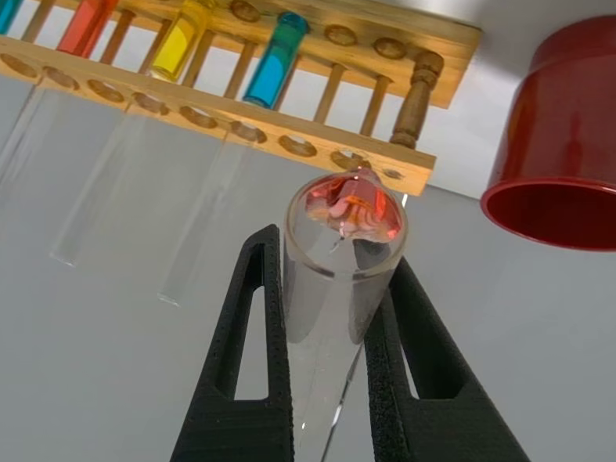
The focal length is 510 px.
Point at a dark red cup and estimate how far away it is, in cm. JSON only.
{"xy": [591, 131], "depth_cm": 21.3}
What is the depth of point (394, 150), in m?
0.252
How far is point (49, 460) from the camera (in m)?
0.454
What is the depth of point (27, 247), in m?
0.492
